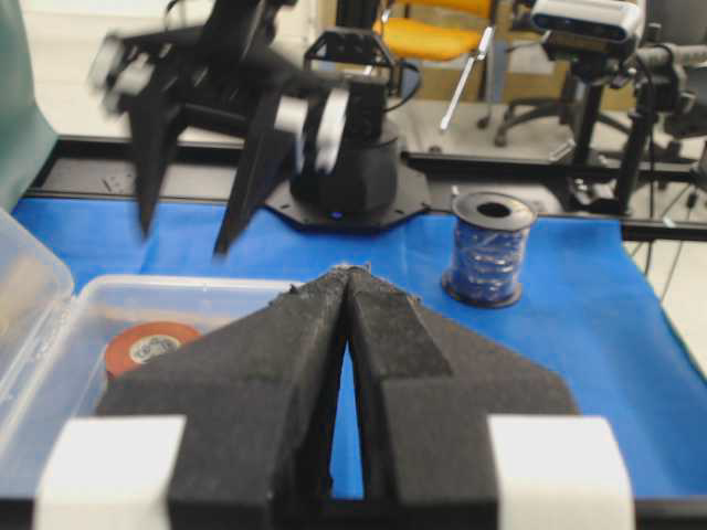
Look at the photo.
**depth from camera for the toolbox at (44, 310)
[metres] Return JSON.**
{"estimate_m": 0.460}

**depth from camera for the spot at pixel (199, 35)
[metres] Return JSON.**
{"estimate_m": 0.361}

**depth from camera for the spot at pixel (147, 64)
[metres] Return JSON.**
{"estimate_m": 0.354}

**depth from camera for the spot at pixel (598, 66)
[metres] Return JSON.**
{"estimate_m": 0.636}

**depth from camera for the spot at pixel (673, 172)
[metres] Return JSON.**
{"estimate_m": 0.912}

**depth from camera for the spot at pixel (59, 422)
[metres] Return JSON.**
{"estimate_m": 0.417}

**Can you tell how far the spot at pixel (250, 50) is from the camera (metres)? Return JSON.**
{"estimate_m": 0.361}

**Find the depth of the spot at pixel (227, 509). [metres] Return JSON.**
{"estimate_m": 0.052}

